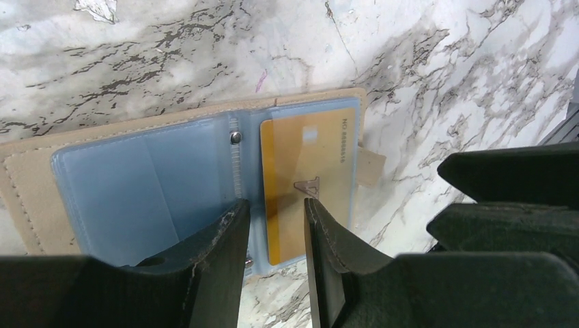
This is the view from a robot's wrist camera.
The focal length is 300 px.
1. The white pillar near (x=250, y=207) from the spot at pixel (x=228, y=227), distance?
I don't see a white pillar.
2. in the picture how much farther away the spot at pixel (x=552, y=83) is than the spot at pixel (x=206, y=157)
22.4cm.
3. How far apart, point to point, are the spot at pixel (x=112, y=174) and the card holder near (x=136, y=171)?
Around 0.8cm.
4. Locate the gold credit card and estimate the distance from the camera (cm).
(x=307, y=164), 15.5cm
